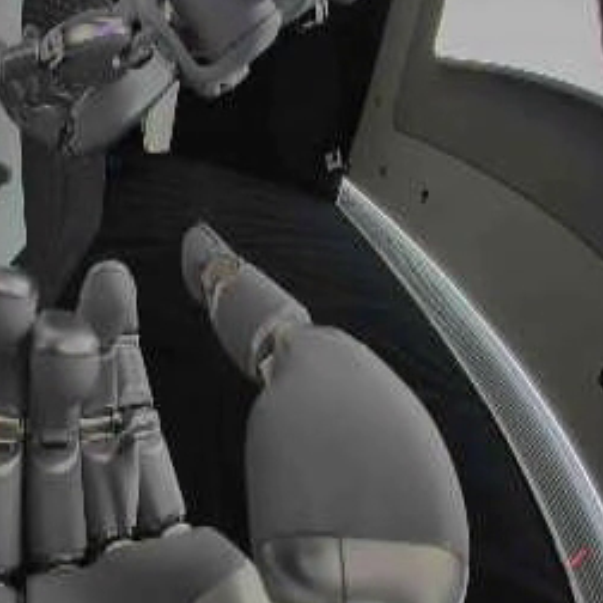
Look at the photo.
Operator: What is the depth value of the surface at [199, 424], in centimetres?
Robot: ~88 cm.
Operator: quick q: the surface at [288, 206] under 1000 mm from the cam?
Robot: No.
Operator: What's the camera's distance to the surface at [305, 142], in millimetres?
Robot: ~2708 mm.
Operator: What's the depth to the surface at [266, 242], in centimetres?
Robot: ~193 cm.
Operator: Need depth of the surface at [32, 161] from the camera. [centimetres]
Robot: ~29 cm.
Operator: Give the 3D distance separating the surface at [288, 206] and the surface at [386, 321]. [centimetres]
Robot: ~122 cm.
